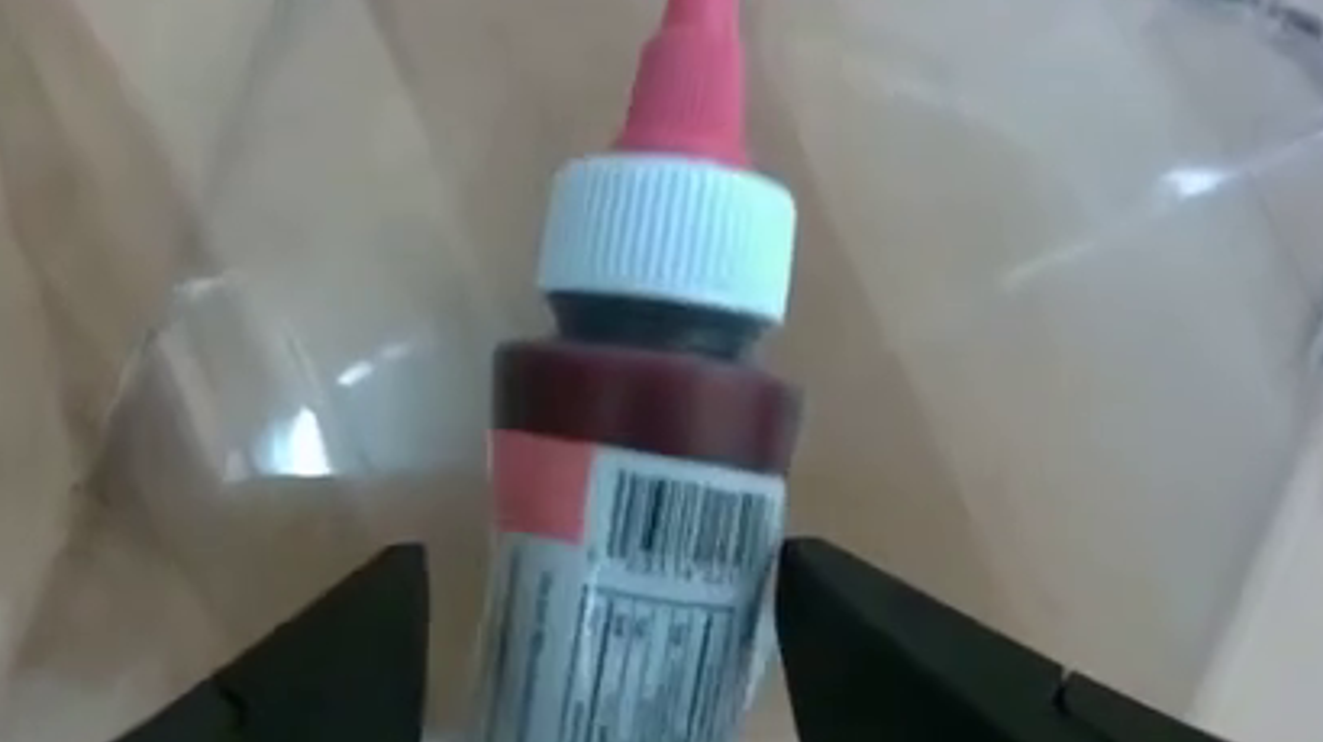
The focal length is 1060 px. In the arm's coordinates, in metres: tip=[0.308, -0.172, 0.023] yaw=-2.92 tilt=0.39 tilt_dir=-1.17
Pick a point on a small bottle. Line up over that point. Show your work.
Small bottle: at (614, 608)
Where the gripper would land: (631, 602)
Gap right in the picture ≈ -0.002 m
Gap up in the picture ≈ 0.001 m
Picture right, in the arm's axes = (cos(yaw), sin(yaw)) = (cos(-2.92), sin(-2.92)) = (-0.976, -0.220)
Picture up, in the arm's axes = (-sin(yaw), cos(yaw)) = (0.220, -0.976)
Move = gap right · picture right + gap up · picture up = -0.002 · (-0.976, -0.220) + 0.001 · (0.220, -0.976) = (0.002, -0.001) m
Target = tip + move = (0.308, -0.172) + (0.002, -0.001) = (0.310, -0.173) m
Distance to move = √(0.002² + (-0.001)²) = 0.002 m
Already lined up (within 0.02 m)? 0.002 < 0.02, so yes
